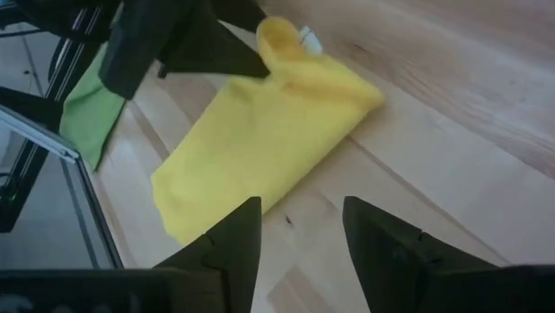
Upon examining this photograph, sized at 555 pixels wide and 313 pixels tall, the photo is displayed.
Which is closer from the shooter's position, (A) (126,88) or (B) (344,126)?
(A) (126,88)

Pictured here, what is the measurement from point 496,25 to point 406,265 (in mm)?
177

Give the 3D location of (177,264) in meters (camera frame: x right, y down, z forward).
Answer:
(-0.020, 0.022, 0.059)

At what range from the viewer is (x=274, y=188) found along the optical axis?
0.731ft

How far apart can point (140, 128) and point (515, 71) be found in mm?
369

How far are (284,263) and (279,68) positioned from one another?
0.146 meters

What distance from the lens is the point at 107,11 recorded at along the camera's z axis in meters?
0.461

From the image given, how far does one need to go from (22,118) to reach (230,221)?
53.6cm

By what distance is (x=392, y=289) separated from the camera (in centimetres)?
7.2

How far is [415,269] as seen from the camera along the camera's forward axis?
0.202ft

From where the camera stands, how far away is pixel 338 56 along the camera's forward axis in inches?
8.90

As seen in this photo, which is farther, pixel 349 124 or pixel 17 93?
pixel 17 93

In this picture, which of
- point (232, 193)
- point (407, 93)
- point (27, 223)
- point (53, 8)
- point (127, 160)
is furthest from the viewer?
point (27, 223)

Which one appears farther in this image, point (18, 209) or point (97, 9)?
point (18, 209)

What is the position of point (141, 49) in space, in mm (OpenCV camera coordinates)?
(-70, -55, 148)

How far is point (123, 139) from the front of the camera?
0.385 metres

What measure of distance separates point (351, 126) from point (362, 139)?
14 millimetres

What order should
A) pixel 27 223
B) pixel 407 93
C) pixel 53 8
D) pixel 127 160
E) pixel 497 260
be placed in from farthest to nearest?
pixel 27 223 > pixel 53 8 > pixel 127 160 > pixel 407 93 > pixel 497 260

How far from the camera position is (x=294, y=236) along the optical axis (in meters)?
0.224

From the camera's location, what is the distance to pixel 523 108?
0.158m

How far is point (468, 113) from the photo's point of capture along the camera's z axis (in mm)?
172

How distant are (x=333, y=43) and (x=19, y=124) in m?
0.491

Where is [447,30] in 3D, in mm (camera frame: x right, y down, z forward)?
(108, -80, 185)
